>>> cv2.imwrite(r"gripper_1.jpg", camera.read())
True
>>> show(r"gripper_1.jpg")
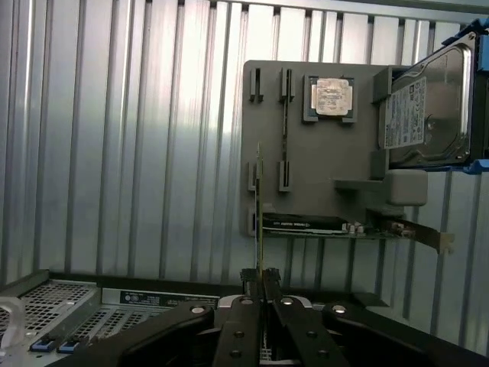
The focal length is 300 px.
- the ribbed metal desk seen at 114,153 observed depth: 37.1 centimeters
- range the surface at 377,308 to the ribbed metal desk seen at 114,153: 35.3 centimeters
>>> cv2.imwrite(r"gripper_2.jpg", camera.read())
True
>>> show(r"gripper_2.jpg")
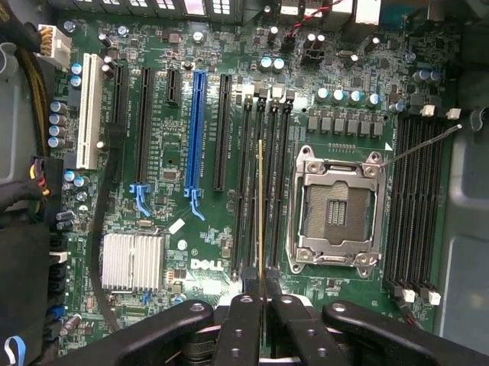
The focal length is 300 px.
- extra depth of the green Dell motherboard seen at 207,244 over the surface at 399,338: 15.8 centimeters
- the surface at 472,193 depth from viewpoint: 22.6 centimeters
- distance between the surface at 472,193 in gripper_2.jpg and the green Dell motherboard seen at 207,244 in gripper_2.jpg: 20.7 centimeters
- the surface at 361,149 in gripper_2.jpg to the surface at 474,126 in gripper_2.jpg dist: 8.3 centimeters
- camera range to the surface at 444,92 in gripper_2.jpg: 24.2 centimeters
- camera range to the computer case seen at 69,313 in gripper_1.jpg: 28.9 centimeters
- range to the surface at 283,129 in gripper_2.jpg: 23.7 centimeters
